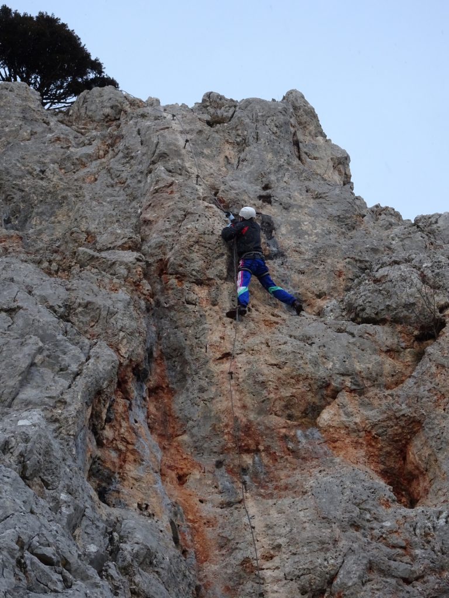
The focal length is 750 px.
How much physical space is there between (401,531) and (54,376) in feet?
16.2

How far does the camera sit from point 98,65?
2512cm

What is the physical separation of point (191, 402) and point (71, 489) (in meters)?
3.83

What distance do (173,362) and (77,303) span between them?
75.0 inches

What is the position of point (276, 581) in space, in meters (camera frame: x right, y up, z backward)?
(0.65, -3.52, -9.35)

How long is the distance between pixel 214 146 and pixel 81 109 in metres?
3.88

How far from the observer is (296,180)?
1641cm

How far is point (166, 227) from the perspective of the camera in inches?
551

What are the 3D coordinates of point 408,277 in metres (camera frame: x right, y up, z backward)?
(3.22, 0.38, -13.12)

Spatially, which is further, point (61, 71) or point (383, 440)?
point (61, 71)

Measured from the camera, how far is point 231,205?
50.3 ft

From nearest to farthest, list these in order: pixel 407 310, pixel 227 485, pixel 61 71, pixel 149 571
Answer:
pixel 149 571
pixel 227 485
pixel 407 310
pixel 61 71

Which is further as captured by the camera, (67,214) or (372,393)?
(67,214)

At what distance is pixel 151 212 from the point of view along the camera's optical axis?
14523mm

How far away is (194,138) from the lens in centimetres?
1664

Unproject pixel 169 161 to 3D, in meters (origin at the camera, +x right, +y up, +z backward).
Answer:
(-1.13, 2.82, -15.41)

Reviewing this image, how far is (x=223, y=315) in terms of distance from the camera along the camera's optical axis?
12820 millimetres

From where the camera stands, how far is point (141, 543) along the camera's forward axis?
8.69m

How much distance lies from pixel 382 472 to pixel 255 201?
6.72 metres

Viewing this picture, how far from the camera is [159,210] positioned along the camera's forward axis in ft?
47.4

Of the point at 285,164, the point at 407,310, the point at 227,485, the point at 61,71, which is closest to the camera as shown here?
the point at 227,485

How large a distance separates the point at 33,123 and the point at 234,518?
35.4 ft

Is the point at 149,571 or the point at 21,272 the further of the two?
the point at 21,272
